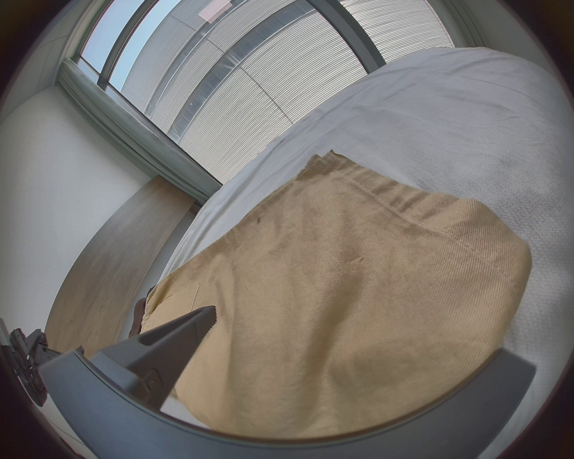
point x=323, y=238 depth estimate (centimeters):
10.9
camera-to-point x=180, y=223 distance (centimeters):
101.1
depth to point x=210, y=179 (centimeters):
109.0
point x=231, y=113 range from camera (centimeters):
84.2
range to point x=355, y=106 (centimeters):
27.9
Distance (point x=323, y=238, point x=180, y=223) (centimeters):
121.1
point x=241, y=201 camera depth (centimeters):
38.0
